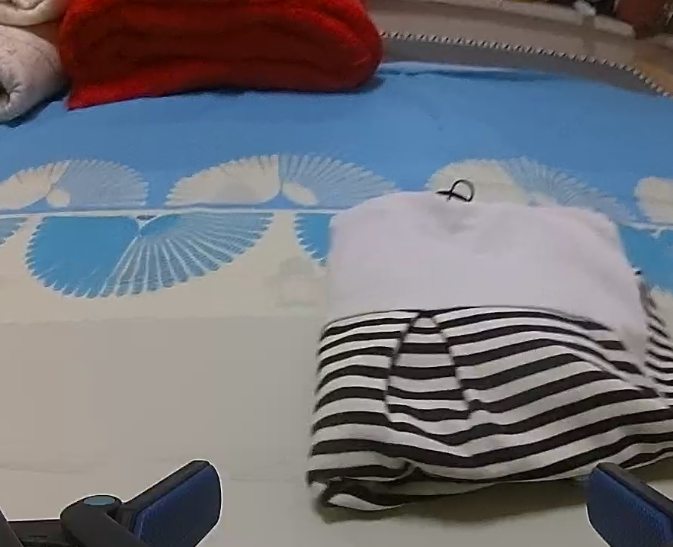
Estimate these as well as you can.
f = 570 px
Operator: How far away from the viewer does pixel column 179, row 291 sit, in centimeters? Round it. Just the number.
Robot: 48
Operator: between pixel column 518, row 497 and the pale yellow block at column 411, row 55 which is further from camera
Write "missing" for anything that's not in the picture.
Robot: missing
Operator: So how far away from us is pixel column 270, row 448 in this picture, in centimeters? Round it. Just the number.
Robot: 35
Operator: What's the depth to the red blanket at column 218, row 21, in centimeters? Round it. Just the number. Write "missing" for anything that's not in the picture.
Robot: 86
Operator: What's the distance from my viewpoint to the small garment at column 492, row 342, in centimeters? Round it. Just the number. Write "missing" for anything that's not in the picture.
Robot: 33
